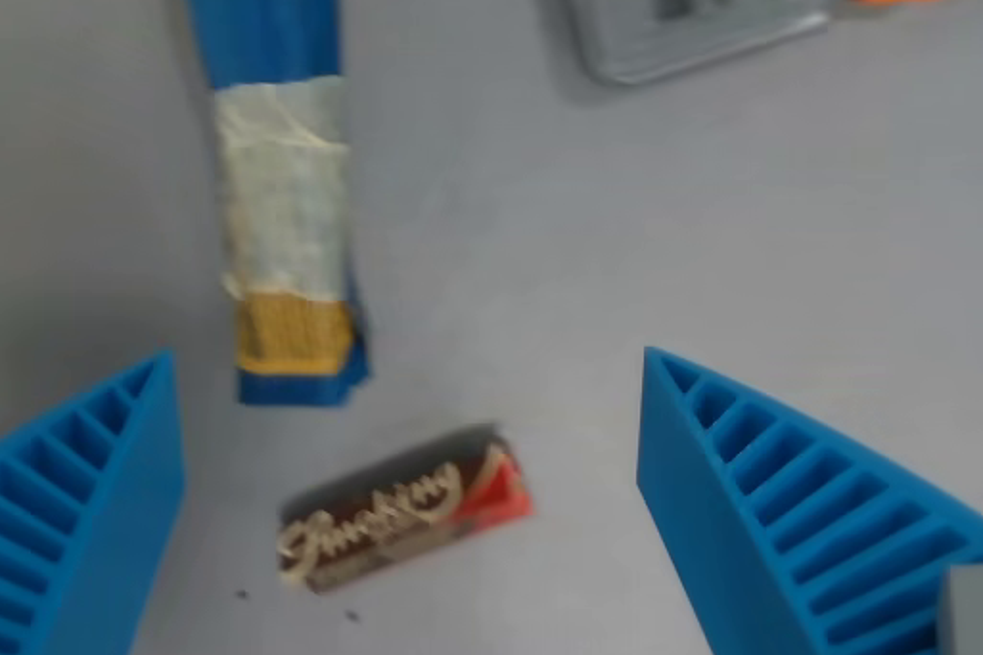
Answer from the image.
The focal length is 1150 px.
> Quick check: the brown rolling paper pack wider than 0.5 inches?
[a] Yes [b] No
[a]
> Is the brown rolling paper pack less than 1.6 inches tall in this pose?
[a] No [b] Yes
[b]
